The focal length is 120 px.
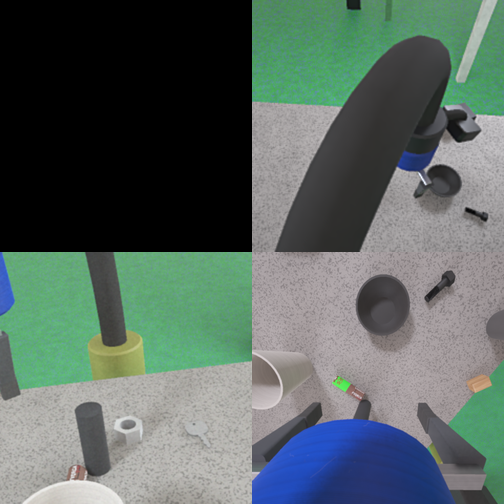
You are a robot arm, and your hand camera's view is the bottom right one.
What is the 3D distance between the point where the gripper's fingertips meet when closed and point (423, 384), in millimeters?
175

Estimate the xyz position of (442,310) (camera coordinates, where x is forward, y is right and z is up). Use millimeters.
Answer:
(217, 115, 120)

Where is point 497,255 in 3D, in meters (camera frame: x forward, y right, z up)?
(0.190, 0.186, 0.191)

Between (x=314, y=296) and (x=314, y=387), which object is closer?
(x=314, y=296)

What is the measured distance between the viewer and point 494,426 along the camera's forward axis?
1238mm

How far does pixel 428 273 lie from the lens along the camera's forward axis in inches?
7.94

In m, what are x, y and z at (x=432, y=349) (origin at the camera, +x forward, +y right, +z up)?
(0.237, 0.107, 0.057)

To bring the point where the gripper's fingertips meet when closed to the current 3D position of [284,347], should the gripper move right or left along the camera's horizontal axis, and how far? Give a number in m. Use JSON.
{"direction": "left", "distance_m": 0.185}

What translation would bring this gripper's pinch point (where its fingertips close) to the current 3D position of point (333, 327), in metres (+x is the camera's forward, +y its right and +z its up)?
(0.114, -0.078, 0.129)

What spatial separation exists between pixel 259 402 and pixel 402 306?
27.8 centimetres

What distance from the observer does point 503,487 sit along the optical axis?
1487 millimetres

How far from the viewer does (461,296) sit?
0.685 feet

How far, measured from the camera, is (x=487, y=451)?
52.63 inches

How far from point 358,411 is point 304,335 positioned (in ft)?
0.61

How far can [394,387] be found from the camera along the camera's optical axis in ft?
0.87

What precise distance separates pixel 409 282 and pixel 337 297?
5.11 inches

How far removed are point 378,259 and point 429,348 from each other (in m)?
0.17

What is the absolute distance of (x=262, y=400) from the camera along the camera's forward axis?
7.72 inches

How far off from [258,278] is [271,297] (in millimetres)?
35

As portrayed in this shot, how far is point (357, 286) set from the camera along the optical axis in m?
0.21

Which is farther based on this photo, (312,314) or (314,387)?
(314,387)

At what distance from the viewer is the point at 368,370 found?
25.7cm

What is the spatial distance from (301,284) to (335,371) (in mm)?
164
